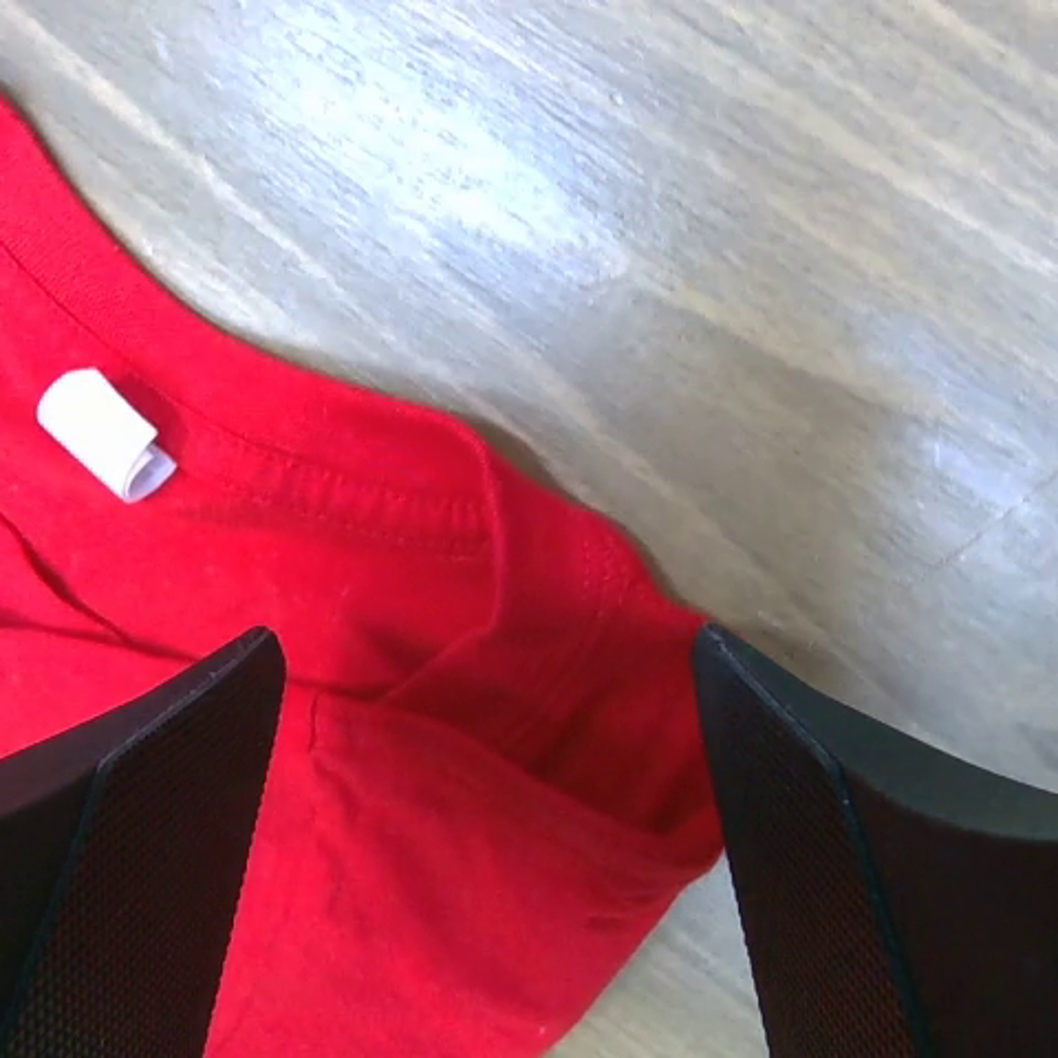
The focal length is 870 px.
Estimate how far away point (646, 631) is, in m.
0.15
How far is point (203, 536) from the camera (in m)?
0.17
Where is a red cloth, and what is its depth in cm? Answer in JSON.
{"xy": [490, 810], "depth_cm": 16.4}
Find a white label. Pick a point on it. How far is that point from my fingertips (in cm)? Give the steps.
Where the fingertips would meet: pixel (482, 648), depth: about 14.9 cm
White label: pixel (82, 413), depth: about 16.6 cm
Ahead = object depth - fingertip depth = 16.6 - 14.9 = 1.7 cm
Right of the fingertips: about -7.8 cm
Down from the fingertips: about -4.3 cm
Total distance = sqrt(ahead^2 + right^2 + down^2) = sqrt(1.7^2 + (-7.8)^2 + (-4.3)^2) = 9.1 cm
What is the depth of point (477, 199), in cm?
14.9
